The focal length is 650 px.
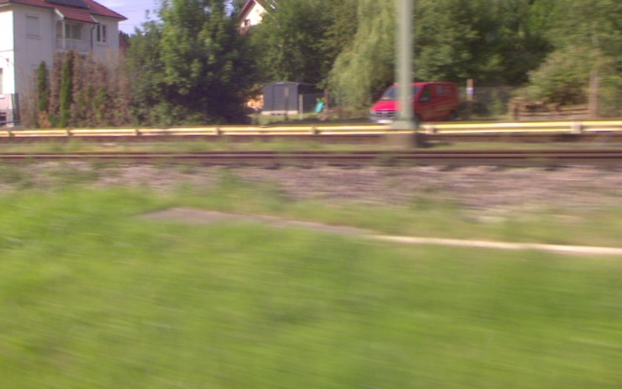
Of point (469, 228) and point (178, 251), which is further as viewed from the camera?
point (469, 228)

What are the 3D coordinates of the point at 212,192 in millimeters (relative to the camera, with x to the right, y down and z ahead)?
(-1288, -27, 8426)

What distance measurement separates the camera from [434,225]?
22.7 feet

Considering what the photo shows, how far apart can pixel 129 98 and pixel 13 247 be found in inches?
1008

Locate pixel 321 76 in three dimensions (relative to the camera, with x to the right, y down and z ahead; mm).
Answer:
(728, -7956, 45345)

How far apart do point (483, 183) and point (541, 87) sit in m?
17.9

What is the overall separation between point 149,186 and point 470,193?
4329 mm

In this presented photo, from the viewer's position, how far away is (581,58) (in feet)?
79.0

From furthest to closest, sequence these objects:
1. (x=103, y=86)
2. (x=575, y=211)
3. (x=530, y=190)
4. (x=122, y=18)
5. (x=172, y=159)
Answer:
(x=122, y=18)
(x=103, y=86)
(x=172, y=159)
(x=530, y=190)
(x=575, y=211)

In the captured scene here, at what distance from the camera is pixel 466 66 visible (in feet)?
103

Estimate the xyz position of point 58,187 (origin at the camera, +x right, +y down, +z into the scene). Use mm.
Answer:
(-3819, -97, 9560)

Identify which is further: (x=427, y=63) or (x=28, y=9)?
(x=28, y=9)

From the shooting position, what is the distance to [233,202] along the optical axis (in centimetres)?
802

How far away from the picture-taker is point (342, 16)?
142 feet

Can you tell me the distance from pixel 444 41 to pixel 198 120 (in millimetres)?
12273

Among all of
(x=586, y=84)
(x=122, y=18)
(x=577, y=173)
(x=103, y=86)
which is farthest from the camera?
(x=122, y=18)

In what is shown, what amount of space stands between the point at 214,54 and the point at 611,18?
1730 cm

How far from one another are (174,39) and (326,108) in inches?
493

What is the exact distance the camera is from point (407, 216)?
7.14m

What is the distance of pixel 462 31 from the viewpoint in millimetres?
31598

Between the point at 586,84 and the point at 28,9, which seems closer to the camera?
the point at 586,84

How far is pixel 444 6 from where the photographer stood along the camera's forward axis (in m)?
31.5

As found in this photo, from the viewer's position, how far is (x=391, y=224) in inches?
276
